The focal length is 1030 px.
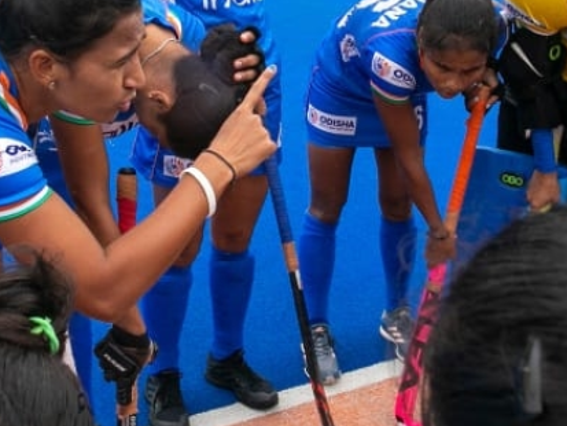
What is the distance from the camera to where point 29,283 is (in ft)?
5.60

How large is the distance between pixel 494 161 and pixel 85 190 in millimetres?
1637

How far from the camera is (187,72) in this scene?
2486mm

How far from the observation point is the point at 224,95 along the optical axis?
96.9 inches

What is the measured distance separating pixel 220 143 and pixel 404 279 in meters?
1.61

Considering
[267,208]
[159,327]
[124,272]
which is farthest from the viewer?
[267,208]

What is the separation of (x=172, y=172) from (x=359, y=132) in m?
0.66

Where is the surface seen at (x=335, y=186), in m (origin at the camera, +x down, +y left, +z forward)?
(-0.09, -0.18, 3.52)

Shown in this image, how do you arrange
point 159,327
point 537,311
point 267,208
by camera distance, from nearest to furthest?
point 537,311 → point 159,327 → point 267,208

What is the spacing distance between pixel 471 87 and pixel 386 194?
0.61 m

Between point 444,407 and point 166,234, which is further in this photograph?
point 166,234

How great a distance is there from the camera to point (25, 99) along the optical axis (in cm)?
221

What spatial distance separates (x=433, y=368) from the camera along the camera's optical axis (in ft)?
3.01

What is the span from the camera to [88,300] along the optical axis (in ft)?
6.89

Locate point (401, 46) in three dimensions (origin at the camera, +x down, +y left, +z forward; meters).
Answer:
(-0.51, -0.36, 3.12)

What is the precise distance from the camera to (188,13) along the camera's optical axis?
11.0 ft

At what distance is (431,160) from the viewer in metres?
5.18

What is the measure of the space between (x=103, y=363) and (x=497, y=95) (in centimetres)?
171

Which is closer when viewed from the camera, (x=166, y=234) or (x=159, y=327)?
(x=166, y=234)

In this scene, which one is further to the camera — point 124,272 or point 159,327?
point 159,327

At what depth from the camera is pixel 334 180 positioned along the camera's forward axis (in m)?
3.51

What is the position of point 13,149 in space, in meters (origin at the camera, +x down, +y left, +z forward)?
(-0.13, 0.53, 2.01)

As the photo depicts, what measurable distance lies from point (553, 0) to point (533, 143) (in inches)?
21.0
